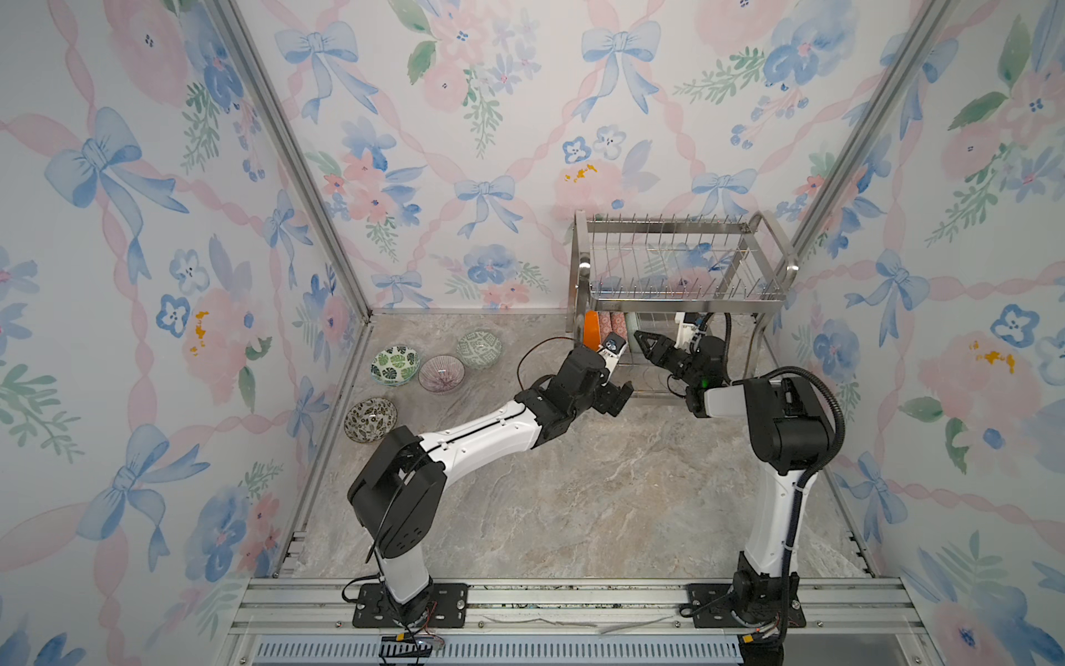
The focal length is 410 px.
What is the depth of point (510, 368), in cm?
110.2
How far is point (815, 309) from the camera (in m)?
1.033
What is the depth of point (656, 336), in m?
0.947
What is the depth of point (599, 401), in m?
0.765
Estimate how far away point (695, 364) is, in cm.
86.8
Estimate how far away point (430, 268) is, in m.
1.153
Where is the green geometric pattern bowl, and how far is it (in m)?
(476, 349), 1.118 m
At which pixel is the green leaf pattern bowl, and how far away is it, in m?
(394, 365), 1.084 m
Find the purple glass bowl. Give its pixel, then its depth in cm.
(441, 373), 106.6 cm
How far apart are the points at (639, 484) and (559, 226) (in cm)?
64.7
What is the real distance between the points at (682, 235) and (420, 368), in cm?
80.7
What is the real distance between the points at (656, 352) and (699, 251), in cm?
38.9
